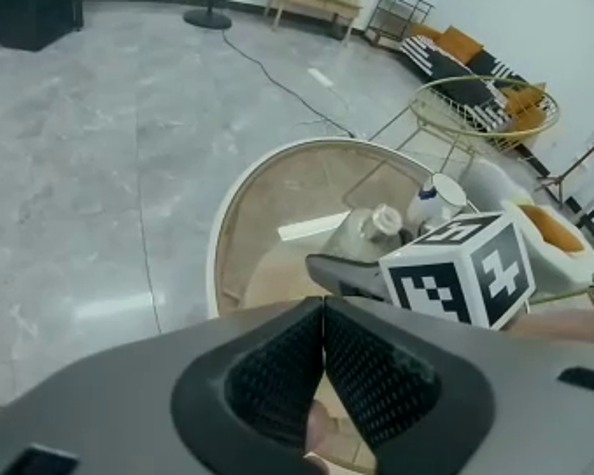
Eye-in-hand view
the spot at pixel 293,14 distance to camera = 2.35 m
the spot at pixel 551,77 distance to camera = 1.72 m
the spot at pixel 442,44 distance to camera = 2.40 m
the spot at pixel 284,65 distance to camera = 1.64 m
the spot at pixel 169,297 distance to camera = 0.72 m
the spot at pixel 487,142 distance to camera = 2.12 m
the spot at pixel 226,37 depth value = 1.64 m
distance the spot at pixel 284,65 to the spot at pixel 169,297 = 1.69 m
